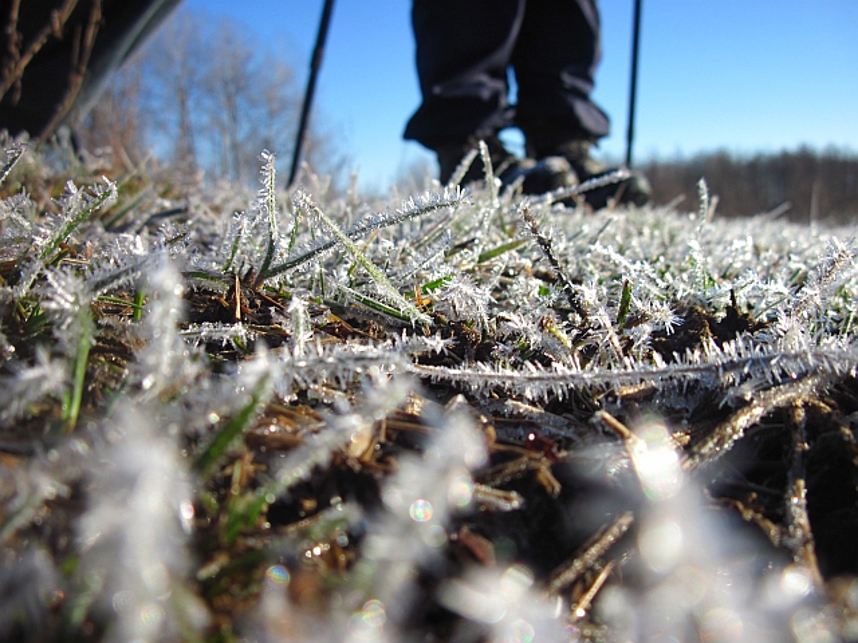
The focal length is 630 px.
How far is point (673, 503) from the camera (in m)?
0.289
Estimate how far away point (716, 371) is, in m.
0.326
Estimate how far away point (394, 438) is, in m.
0.307
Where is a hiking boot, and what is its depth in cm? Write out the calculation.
Location: (507, 166)
Edge pixels: (437, 154), (577, 178)
Apparent size = sqrt((577 - 437)**2 + (178 - 154)**2) = 142 px
Real size ~ 22.0 cm
Distance = focal length * real size / apparent size = 630 * 22.0 / 142 = 97.6 cm
